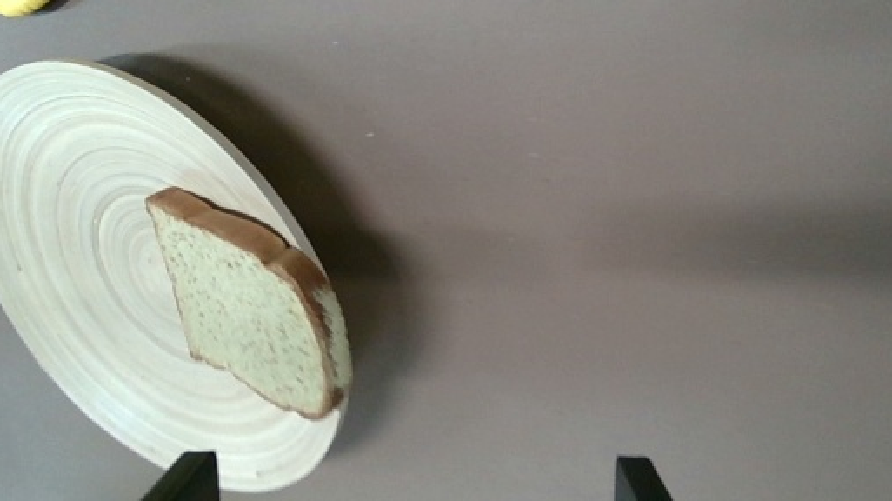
### The plate near x=70, y=143 would end up on which side, left or right, if the picture were turned through 360°?
left

### If I poke the plate near x=70, y=143 on its left side, will it slide toward the centre of the photo?
yes

